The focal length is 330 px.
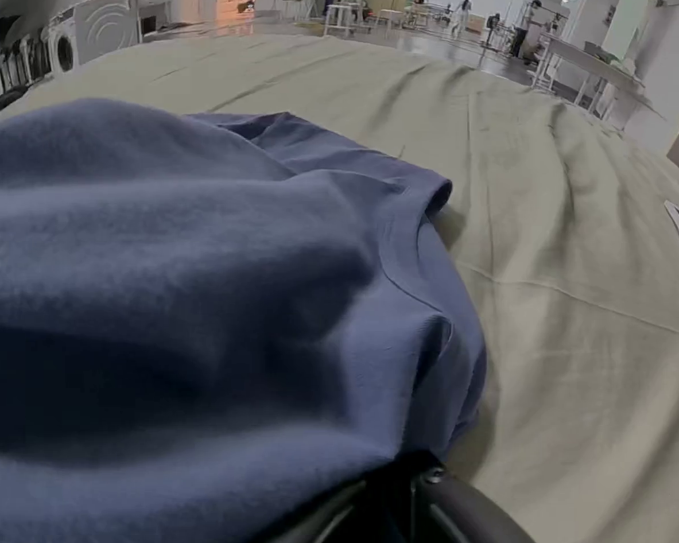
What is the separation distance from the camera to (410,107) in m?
0.34

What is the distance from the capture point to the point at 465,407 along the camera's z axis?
0.11m

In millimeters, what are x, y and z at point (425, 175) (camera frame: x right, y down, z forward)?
(52, -61, 193)

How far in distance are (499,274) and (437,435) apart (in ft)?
0.35

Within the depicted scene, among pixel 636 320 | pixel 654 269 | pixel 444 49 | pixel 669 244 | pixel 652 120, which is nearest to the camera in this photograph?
pixel 636 320

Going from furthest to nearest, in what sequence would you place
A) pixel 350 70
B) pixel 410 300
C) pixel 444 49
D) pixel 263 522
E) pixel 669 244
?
pixel 444 49
pixel 350 70
pixel 669 244
pixel 410 300
pixel 263 522

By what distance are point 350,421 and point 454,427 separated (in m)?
0.04

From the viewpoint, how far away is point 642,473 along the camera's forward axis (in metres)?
0.09

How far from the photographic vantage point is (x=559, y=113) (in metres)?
0.48

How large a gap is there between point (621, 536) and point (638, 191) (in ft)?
1.41

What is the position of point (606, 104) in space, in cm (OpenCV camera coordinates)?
(280.0, -200.2, 248.0)

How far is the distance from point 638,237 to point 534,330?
0.21 meters

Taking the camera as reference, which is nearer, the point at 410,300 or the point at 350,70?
the point at 410,300

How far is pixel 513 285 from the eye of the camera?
0.528 feet

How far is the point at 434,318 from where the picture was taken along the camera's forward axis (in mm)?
104

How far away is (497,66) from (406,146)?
509.2 cm

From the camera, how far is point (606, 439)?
0.10 meters

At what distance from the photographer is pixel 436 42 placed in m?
4.36

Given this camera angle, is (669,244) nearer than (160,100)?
Yes

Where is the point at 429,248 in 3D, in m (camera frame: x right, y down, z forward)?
(0.043, -0.012, 0.155)

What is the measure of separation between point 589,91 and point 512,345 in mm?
5191

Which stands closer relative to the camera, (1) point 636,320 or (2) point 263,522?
(2) point 263,522

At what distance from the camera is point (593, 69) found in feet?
6.35
